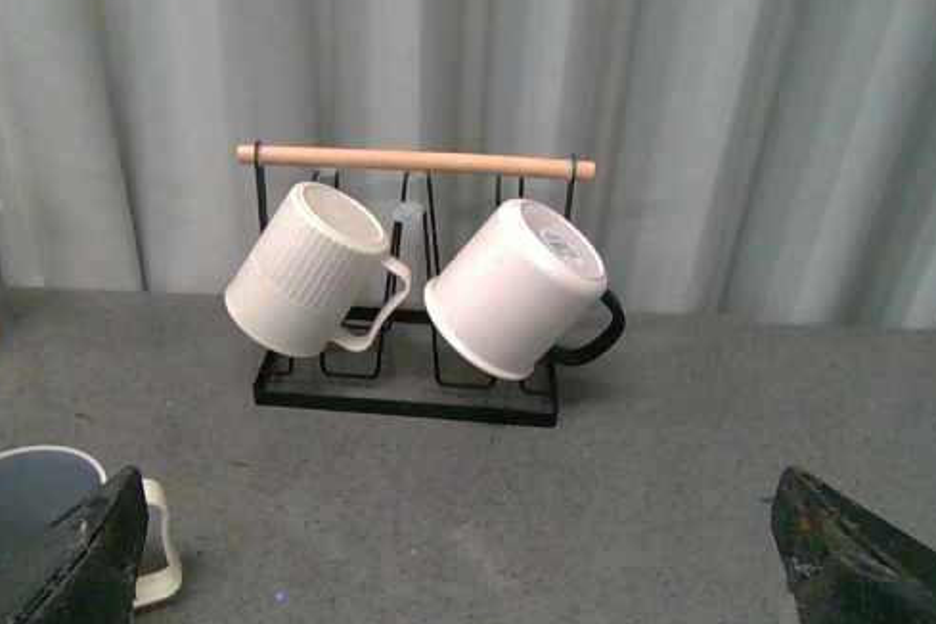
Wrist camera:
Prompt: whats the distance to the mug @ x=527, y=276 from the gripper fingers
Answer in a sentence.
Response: The separation between the fingertips and the mug @ x=527, y=276 measures 37.6 centimeters.

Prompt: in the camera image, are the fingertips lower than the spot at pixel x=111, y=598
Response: No.

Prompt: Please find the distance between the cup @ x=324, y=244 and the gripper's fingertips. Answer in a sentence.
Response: From the end effector fingertips to the cup @ x=324, y=244 it is 38.9 centimeters.

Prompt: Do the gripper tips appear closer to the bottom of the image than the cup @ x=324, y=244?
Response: Yes.

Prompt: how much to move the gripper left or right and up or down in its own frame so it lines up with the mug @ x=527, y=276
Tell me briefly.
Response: It's 7.9 centimeters right and 14.2 centimeters down.

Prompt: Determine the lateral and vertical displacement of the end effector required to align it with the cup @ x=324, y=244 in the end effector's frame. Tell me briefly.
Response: Move 4.6 centimeters left and 13.2 centimeters down.

